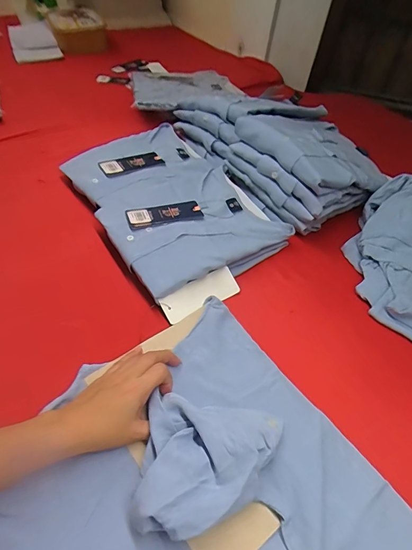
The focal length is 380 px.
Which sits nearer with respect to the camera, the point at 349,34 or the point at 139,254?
the point at 139,254

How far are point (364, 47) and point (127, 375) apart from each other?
1.509 meters

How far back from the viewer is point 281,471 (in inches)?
15.50

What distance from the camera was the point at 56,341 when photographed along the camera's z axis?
698 mm

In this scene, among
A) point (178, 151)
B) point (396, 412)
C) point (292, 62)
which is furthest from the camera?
point (292, 62)

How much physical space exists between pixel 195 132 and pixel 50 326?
0.504 meters

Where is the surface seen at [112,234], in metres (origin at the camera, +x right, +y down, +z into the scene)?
(-0.145, -0.062, 0.591)

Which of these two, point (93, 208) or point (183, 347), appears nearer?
point (183, 347)

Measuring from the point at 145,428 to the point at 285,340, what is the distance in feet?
0.767

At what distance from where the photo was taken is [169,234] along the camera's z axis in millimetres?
590

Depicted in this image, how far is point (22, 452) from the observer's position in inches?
13.81

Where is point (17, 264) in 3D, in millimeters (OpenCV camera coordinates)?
(-325, -19, 658)

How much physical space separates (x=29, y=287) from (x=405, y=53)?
149.1cm

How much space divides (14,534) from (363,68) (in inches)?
67.97

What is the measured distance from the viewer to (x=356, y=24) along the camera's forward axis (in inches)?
50.94

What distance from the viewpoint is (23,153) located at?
824mm

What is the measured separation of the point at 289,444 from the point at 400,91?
1512 millimetres

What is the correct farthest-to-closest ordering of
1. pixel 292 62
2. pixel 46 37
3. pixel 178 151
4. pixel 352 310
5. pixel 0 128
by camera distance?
pixel 292 62 > pixel 46 37 > pixel 0 128 > pixel 178 151 > pixel 352 310

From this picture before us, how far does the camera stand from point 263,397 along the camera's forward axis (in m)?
0.459

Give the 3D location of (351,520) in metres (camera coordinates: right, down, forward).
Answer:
(0.142, 0.238, 0.371)

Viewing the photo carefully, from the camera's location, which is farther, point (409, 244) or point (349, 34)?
point (349, 34)

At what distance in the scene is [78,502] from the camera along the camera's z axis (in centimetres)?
38.0

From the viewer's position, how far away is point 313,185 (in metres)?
0.583
